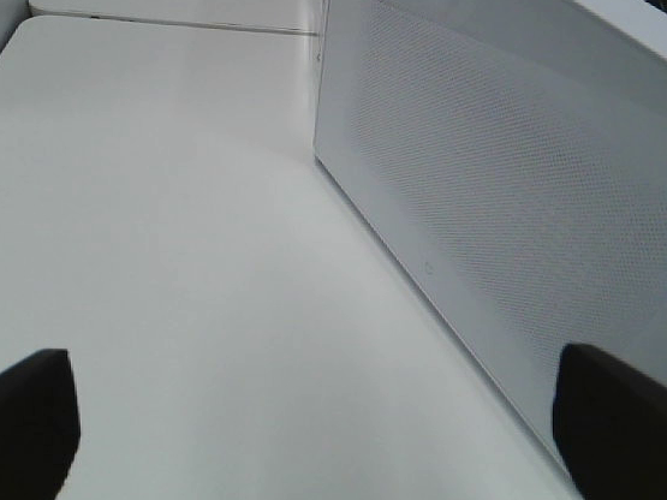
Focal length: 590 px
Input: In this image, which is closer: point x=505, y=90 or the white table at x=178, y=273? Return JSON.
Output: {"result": "point x=505, y=90"}
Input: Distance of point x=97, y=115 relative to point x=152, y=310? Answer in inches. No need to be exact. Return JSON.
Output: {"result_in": 9}
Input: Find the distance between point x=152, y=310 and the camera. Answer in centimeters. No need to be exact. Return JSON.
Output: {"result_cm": 42}
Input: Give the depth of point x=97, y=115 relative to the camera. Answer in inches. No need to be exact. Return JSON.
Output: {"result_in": 22}
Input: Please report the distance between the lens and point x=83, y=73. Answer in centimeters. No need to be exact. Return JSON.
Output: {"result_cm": 60}
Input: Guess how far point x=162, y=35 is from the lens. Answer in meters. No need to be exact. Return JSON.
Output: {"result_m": 0.66}
